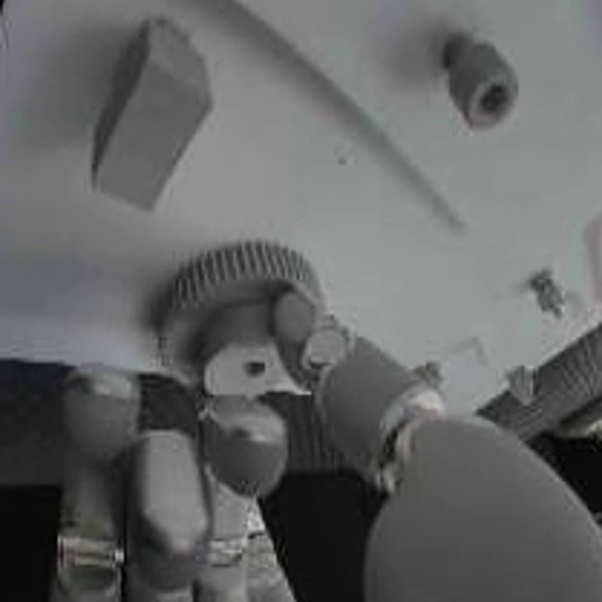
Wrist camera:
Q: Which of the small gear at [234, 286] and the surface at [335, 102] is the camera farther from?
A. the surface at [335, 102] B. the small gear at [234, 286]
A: B.
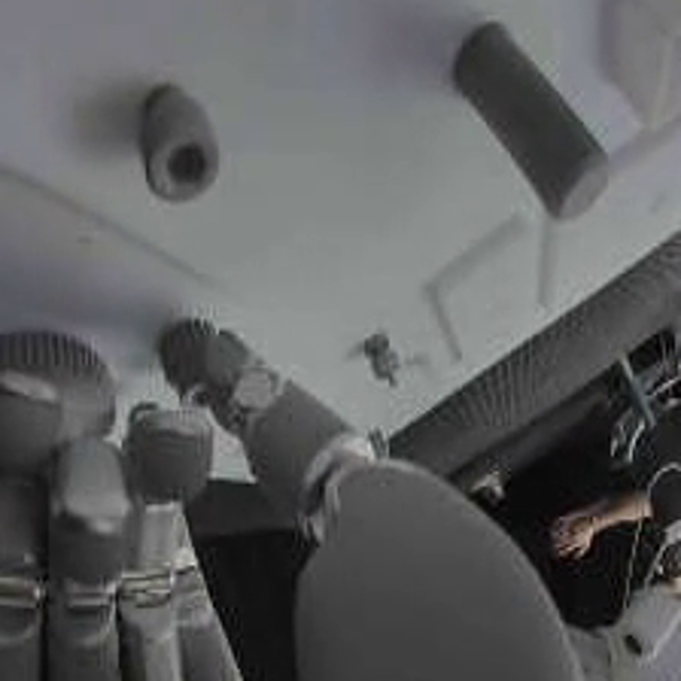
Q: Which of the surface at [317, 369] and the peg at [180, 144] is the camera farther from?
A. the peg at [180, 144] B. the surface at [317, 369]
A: B.
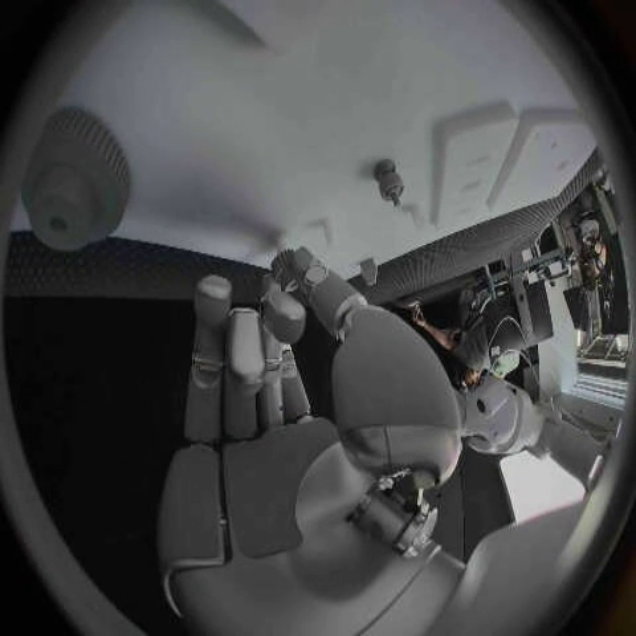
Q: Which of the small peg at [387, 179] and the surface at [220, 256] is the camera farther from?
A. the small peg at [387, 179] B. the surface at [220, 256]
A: B.
